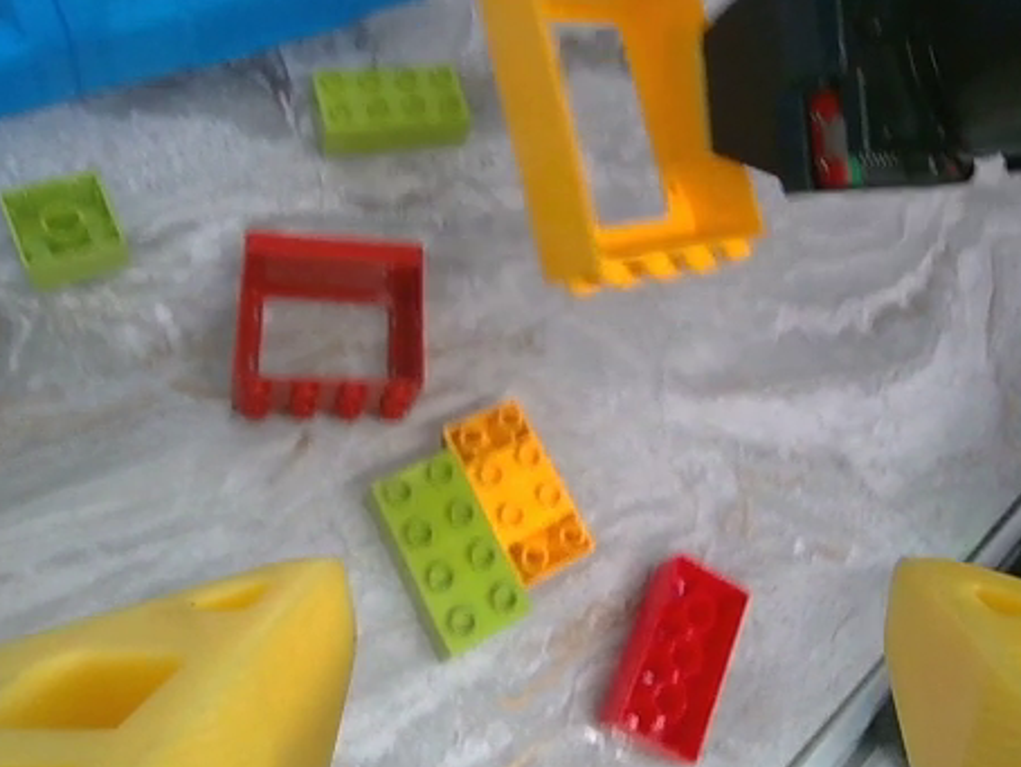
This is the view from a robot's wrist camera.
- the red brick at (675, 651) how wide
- 3.7 cm
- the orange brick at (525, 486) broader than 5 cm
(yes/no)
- no
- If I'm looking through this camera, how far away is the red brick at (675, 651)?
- 31.3 cm
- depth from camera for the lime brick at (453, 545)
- 30.2 cm
